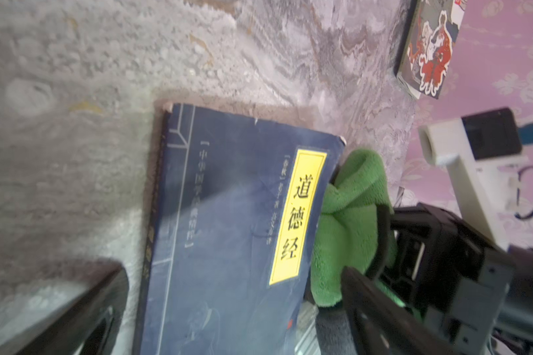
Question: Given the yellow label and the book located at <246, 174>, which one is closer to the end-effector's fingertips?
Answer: the book

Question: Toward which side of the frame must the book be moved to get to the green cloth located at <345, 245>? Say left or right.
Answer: right

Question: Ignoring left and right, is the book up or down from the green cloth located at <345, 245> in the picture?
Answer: up

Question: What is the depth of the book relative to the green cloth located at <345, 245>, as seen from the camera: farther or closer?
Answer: closer

